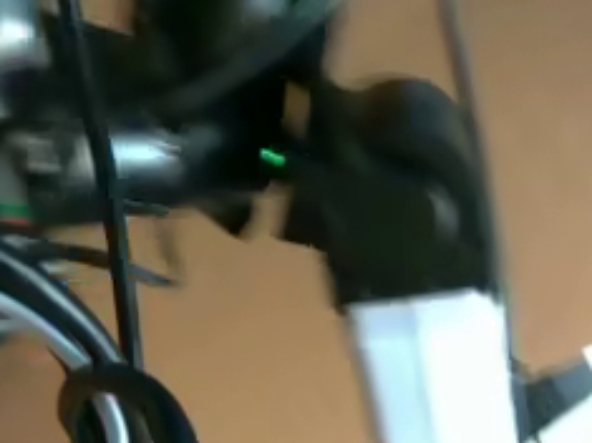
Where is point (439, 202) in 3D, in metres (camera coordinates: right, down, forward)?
(0.046, -0.006, 0.277)

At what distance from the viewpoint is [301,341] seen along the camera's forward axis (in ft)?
3.258

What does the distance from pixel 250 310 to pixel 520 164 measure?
13.86 inches

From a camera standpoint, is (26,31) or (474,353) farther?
(474,353)

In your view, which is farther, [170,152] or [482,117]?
[482,117]

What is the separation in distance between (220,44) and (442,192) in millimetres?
87

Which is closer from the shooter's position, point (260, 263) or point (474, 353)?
point (474, 353)

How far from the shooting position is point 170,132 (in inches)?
10.63

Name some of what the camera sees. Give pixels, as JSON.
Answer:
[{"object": "black cable", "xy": [137, 414]}]

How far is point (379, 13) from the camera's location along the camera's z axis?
90.4cm

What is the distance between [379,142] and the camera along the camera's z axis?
0.909ft

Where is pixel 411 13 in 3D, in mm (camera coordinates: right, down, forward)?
(119, -219, 896)

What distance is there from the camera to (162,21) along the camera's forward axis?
267 mm

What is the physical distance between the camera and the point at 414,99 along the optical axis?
30.7 centimetres

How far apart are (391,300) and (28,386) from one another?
68.7 centimetres

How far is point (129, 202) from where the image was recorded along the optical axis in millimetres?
267

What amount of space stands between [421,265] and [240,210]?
0.247 feet

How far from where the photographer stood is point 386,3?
90.1cm
